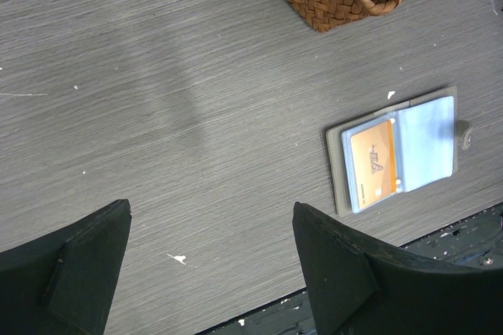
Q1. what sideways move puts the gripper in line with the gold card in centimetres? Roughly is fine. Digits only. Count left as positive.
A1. -17

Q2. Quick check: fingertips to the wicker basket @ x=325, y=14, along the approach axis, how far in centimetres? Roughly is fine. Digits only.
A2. 17

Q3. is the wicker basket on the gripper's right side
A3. yes

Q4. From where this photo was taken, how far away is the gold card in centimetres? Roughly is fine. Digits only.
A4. 32

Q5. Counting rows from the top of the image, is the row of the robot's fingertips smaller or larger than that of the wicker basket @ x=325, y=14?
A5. larger

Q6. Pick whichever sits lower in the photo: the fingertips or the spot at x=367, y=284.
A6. the spot at x=367, y=284

